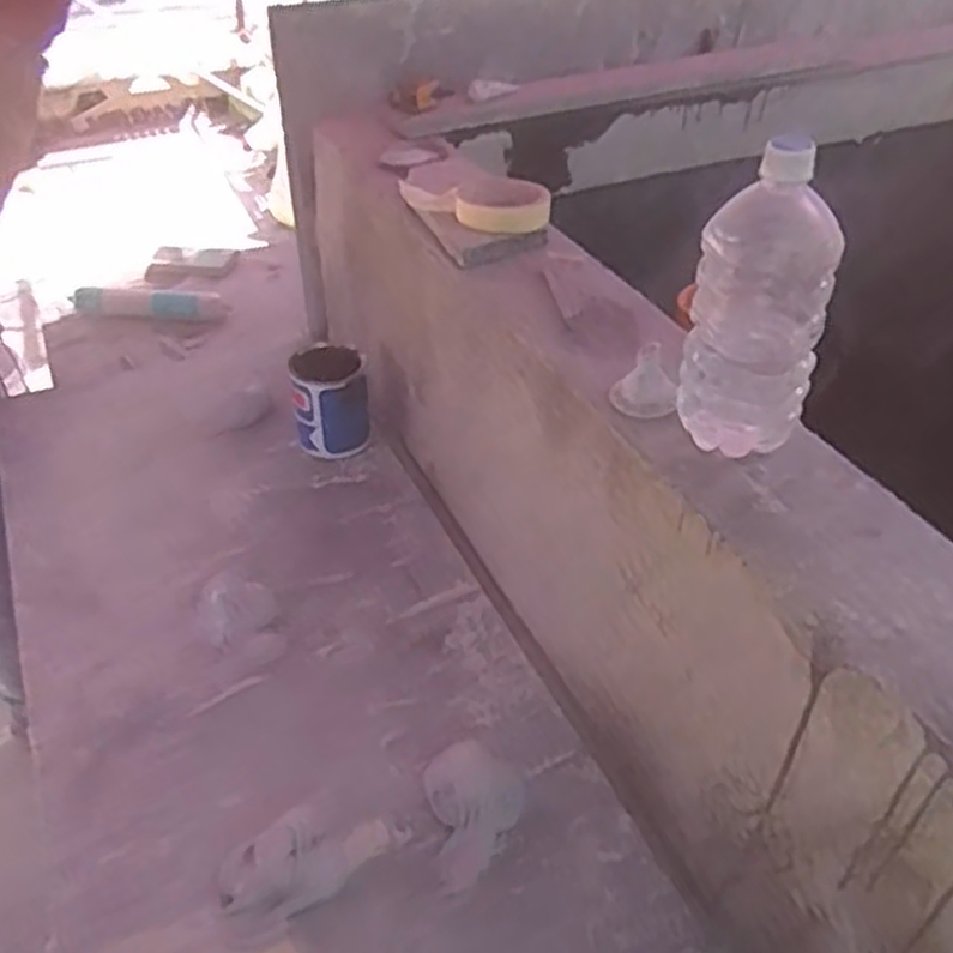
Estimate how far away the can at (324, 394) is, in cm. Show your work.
Endpoints: (323, 343), (339, 460)
Real size ~ 15.8 cm
Apparent size = sqrt((339 - 323)**2 + (460 - 343)**2) = 118 px
Focal length ~ 910 px
Distance from the camera = focal length * real size / apparent size = 910 * 15.8 / 118 = 121.8 cm
